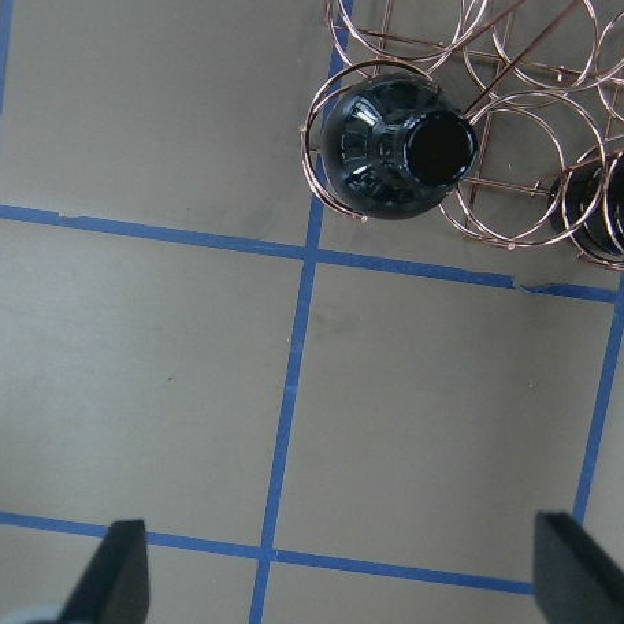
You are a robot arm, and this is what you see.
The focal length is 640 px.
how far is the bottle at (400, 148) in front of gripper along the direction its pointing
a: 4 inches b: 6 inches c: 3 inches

c

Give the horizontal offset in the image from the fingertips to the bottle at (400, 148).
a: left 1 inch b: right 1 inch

b

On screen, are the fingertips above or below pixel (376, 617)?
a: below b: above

b

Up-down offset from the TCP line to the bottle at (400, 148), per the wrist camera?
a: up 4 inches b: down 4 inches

a

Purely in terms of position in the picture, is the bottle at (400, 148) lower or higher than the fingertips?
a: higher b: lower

a

